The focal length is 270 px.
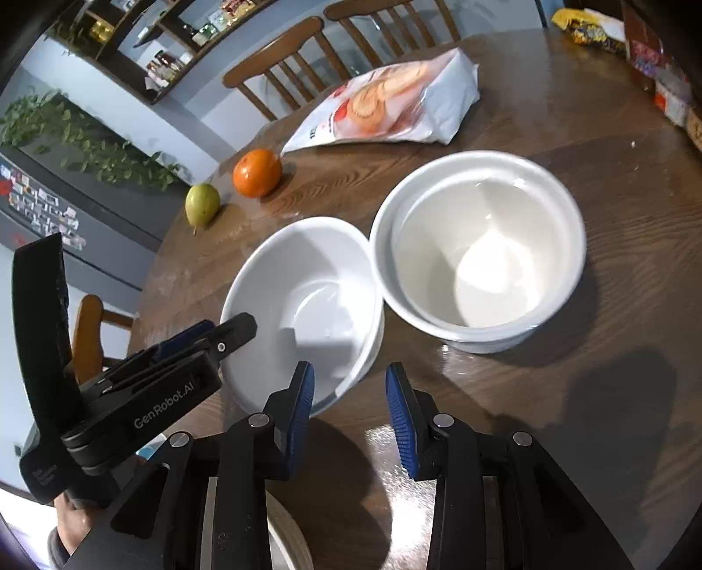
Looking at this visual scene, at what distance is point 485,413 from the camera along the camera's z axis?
0.377 ft

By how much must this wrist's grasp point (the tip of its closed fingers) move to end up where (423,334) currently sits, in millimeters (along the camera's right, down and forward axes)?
(41, -17, 19)

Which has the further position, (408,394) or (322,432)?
(322,432)

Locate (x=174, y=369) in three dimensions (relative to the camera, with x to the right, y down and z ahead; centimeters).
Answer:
(-7.3, 3.0, 9.5)

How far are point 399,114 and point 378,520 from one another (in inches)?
10.67

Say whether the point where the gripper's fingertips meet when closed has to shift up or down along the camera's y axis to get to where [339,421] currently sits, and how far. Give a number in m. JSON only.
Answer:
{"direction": "down", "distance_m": 0.037}

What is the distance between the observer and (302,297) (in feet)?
0.62

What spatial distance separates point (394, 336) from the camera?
0.514ft

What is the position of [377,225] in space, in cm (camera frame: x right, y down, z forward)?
(1.2, -3.2, 11.0)

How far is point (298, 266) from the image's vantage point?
0.18 metres

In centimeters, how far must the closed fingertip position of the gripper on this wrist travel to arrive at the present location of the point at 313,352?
5.0

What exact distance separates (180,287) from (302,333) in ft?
0.89

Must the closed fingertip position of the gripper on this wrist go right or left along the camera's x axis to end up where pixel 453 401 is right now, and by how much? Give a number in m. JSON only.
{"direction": "right", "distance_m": 0.054}

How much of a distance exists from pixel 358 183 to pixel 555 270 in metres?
0.18

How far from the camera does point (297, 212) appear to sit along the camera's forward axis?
0.25m

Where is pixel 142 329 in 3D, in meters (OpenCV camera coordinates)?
(-0.384, 0.054, 0.398)

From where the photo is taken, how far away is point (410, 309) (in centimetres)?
9.2

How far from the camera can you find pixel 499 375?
11.8 cm

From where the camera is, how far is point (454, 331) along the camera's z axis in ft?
0.27

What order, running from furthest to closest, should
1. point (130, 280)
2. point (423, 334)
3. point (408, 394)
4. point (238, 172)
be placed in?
1. point (130, 280)
2. point (238, 172)
3. point (423, 334)
4. point (408, 394)

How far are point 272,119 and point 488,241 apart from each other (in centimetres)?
107.1

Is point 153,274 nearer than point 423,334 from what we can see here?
No

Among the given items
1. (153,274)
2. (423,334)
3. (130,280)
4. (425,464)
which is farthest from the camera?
(130,280)

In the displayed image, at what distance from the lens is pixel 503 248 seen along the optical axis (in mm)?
128

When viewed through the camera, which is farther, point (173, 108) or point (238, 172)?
point (173, 108)

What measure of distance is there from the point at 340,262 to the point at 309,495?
0.509 ft

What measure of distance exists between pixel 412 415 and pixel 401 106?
7.77 inches
